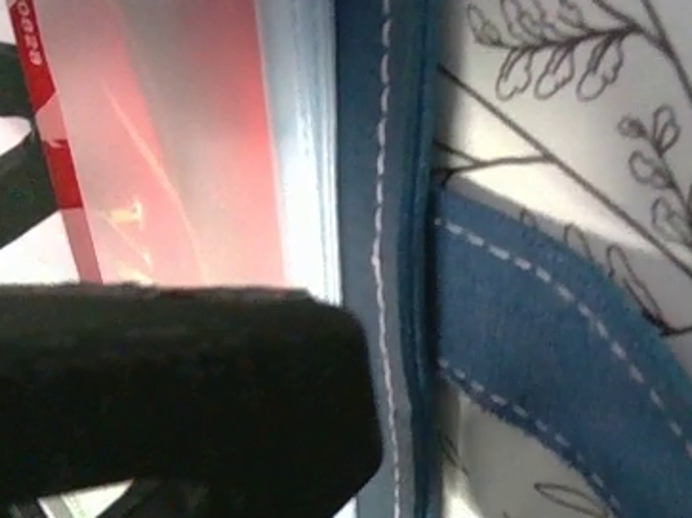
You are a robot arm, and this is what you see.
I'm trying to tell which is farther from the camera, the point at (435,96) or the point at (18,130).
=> the point at (18,130)
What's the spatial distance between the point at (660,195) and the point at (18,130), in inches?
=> 6.9 in
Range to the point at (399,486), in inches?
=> 3.7 in
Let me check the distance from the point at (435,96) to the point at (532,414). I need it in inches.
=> 1.3 in
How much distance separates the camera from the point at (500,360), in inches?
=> 3.1 in
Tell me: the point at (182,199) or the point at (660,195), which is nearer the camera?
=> the point at (660,195)
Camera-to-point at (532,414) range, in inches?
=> 3.1 in
